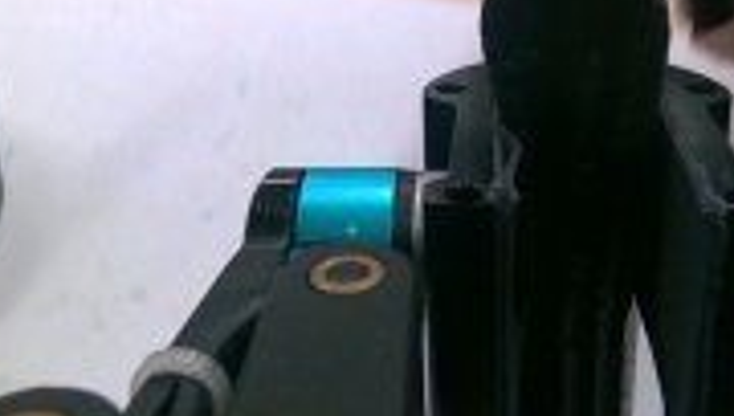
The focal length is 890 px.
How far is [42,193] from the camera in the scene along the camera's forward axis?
316mm

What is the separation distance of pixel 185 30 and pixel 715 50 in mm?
244

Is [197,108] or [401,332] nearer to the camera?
[401,332]

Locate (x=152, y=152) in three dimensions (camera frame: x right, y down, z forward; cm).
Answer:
(-7.7, -2.1, 33.9)

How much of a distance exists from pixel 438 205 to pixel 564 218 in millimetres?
17

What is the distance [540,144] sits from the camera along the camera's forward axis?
8.8cm

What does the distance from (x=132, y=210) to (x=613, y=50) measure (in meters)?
0.249

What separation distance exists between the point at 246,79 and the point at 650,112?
318 millimetres

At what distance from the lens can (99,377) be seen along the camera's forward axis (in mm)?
248

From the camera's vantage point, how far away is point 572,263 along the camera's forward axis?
0.297ft

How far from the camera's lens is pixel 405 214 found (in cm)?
8.7

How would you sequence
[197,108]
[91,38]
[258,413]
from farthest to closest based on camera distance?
[91,38] → [197,108] → [258,413]

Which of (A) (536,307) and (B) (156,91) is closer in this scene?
(A) (536,307)

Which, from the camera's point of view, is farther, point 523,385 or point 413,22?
point 413,22

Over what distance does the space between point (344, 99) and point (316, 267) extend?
30.6 cm

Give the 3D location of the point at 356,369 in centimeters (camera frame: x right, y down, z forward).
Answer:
(0.0, 1.1, 6.3)

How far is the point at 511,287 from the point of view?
0.083 meters

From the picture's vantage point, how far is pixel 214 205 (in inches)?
12.31

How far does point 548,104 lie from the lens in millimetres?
86

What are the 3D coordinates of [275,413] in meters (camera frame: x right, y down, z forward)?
(-0.006, 0.013, 0.060)

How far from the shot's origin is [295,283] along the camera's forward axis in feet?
0.242

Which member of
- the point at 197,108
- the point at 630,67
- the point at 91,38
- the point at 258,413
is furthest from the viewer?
the point at 91,38

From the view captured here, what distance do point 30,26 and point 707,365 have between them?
405 millimetres
